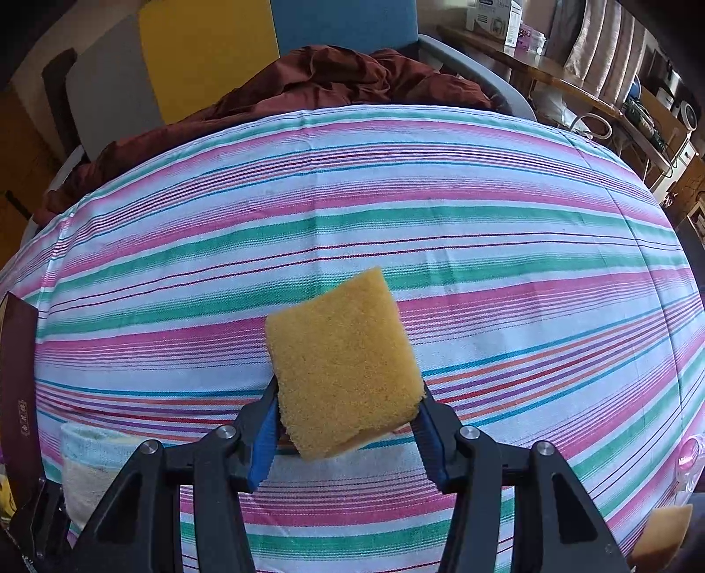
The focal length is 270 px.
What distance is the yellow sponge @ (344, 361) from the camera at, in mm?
Somewhere near 95 millimetres.

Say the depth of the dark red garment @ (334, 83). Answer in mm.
That's 317 millimetres.

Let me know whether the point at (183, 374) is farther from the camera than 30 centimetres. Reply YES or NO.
NO

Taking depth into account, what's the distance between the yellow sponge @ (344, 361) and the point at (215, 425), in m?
About 0.083 metres, straight-line.

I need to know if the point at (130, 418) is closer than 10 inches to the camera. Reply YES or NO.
YES

